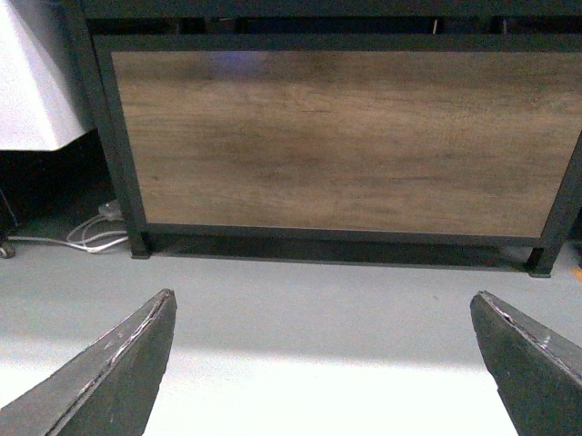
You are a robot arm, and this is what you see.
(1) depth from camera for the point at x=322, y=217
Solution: approx. 0.855m
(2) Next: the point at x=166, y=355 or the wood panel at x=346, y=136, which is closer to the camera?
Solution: the point at x=166, y=355
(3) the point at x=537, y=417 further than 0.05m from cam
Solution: yes
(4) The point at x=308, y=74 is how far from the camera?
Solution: approx. 0.685m
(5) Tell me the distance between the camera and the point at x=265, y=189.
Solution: approx. 0.831m
